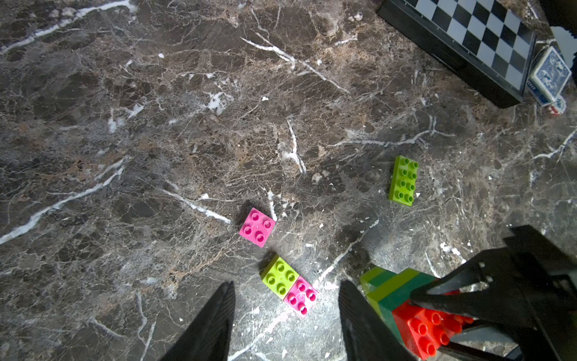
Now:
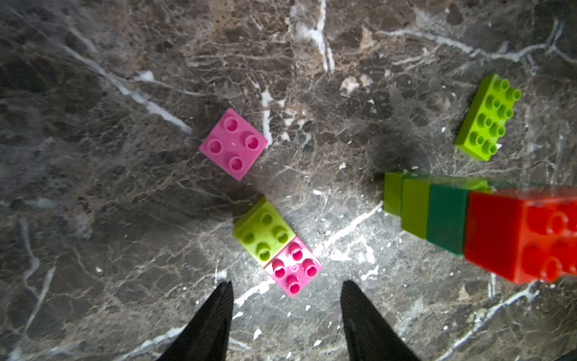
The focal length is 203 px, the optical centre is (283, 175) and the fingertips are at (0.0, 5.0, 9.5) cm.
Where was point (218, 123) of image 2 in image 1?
[247, 217]
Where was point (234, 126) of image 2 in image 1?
[257, 217]
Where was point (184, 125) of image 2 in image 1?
[226, 219]
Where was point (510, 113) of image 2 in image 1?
[415, 175]
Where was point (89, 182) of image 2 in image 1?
[175, 263]
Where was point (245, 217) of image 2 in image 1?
[267, 269]
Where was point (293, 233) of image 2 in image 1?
[298, 274]
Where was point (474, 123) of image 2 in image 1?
[395, 185]
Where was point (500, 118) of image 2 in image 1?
[410, 179]
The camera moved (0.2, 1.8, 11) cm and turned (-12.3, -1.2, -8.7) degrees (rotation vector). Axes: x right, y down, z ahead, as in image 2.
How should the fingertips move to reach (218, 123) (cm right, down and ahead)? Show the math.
Match in image 1: (247, 217)
Lens distortion: small, but non-square pixels can throw off triangulation
Depth by eye ≈ 12.5 cm
Right of the camera ≈ -4.0 cm
Down from the camera ≈ -3.0 cm
From the fingertips = (right, down, depth) − fingertips = (-4.0, -3.0, 12.5) − (0.0, 5.0, 9.5) = (-4.0, -8.0, 3.0) cm
Is that point where the fingertips would close? no
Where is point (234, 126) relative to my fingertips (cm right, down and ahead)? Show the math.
Match in image 1: (257, 217)
Lens distortion: small, but non-square pixels can throw off triangulation
Depth by eye ≈ 12.6 cm
Right of the camera ≈ -3.1 cm
Down from the camera ≈ -2.9 cm
From the fingertips = (right, down, depth) − fingertips = (-3.1, -2.9, 12.6) − (0.0, 5.0, 9.5) = (-3.1, -7.9, 3.1) cm
Is that point where the fingertips would close? no
